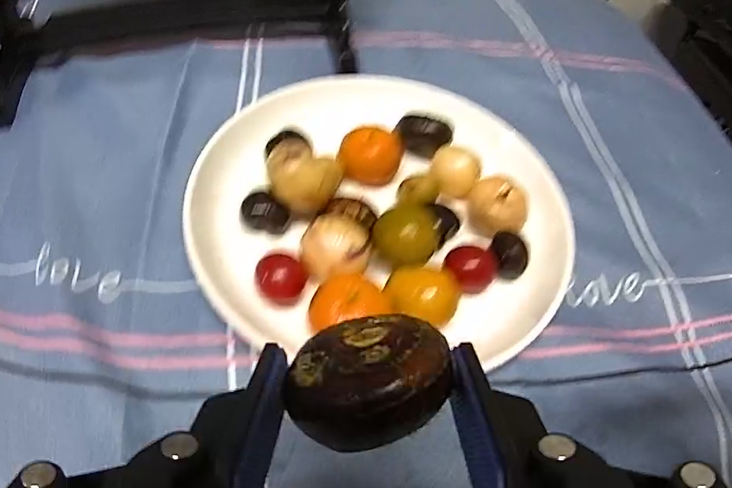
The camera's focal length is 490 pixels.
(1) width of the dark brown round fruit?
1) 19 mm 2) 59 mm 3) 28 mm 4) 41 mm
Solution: 4)
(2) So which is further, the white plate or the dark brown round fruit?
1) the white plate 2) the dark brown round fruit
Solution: 1)
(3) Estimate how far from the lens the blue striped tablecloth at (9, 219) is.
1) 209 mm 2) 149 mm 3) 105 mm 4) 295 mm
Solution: 4)
